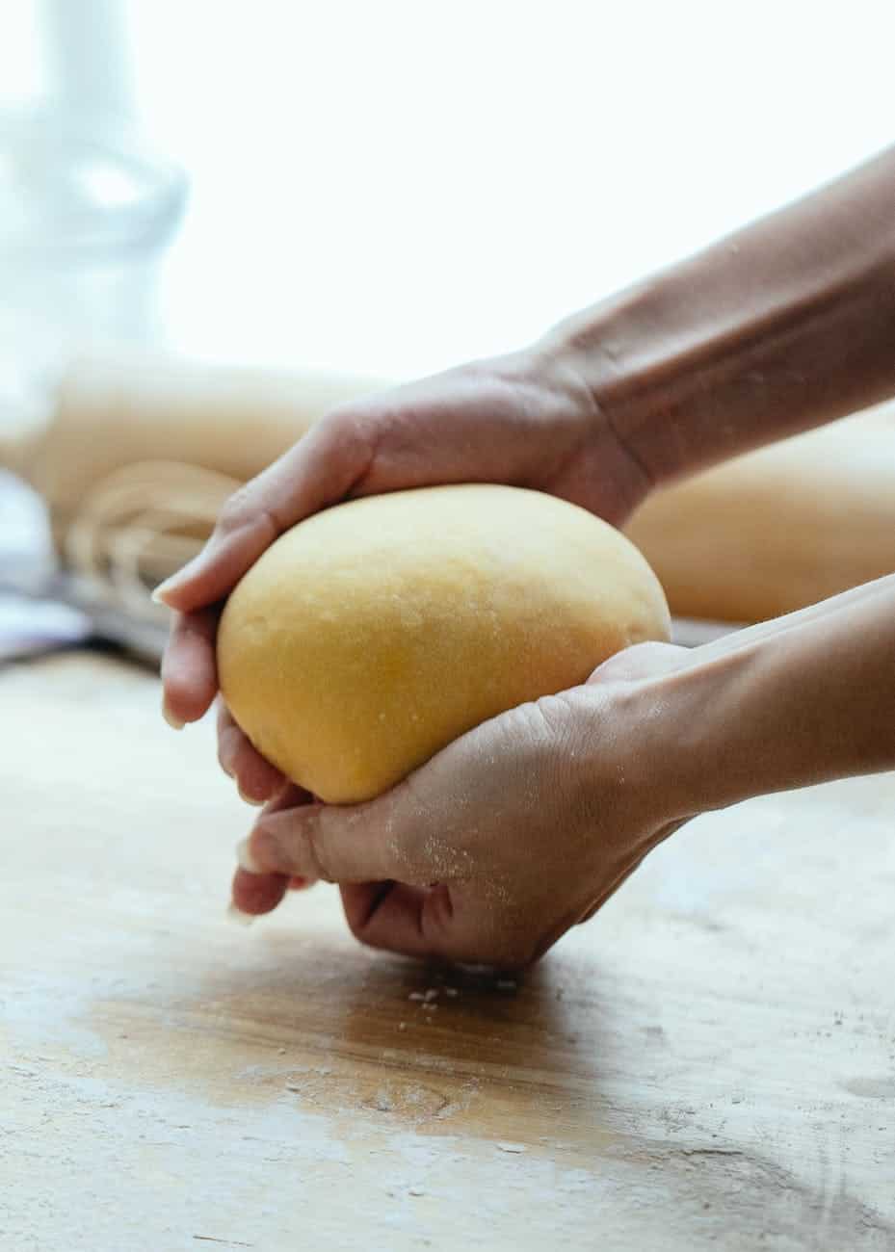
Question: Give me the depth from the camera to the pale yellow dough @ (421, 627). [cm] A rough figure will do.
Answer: 64

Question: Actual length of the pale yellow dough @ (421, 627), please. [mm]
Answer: 140

